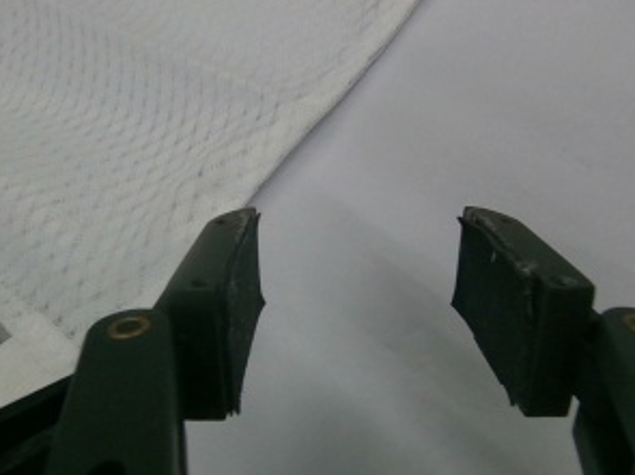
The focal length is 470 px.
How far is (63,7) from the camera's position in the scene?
20.4cm

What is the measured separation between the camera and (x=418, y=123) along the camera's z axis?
15.5 centimetres

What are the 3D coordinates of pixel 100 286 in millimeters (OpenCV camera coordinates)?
(-66, 15, 146)

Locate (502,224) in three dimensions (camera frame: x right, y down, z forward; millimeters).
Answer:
(35, -2, 88)

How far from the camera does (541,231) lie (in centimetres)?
13.3

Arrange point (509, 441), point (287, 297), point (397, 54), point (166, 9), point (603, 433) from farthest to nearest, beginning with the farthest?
point (166, 9), point (397, 54), point (287, 297), point (509, 441), point (603, 433)

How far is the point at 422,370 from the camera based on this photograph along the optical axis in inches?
4.87

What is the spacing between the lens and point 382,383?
0.124 m

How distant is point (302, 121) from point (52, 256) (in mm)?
93

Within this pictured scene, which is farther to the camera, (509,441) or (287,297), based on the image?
(287,297)

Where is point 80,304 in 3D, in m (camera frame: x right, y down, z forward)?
(-0.072, 0.020, 0.145)

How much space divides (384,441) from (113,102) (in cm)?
15.4

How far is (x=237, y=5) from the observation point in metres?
0.190

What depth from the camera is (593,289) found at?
2.64 inches

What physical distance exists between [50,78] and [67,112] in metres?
0.022

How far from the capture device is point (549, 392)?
73mm

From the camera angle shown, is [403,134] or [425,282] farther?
[403,134]

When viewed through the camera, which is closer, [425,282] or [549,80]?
[425,282]

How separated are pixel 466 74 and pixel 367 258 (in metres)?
0.077

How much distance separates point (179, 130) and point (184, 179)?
0.022 metres

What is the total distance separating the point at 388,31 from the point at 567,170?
0.269 ft

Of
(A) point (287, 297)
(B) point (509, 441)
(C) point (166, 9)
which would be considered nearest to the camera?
(B) point (509, 441)

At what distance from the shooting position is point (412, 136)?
0.503 feet
